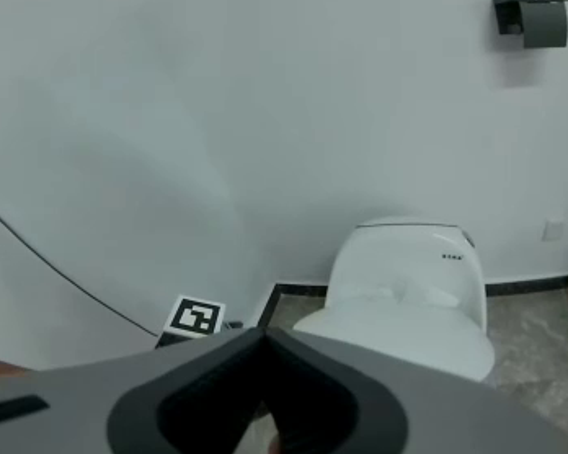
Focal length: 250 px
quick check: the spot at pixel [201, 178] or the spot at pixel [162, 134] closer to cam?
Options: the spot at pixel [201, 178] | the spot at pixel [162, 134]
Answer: the spot at pixel [162, 134]
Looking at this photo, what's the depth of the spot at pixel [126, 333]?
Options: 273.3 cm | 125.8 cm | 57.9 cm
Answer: 57.9 cm
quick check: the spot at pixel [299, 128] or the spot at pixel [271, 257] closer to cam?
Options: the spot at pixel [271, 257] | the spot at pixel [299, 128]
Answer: the spot at pixel [299, 128]
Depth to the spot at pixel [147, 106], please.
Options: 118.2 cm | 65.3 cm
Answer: 65.3 cm
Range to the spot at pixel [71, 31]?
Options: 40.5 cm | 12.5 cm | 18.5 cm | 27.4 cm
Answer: 40.5 cm
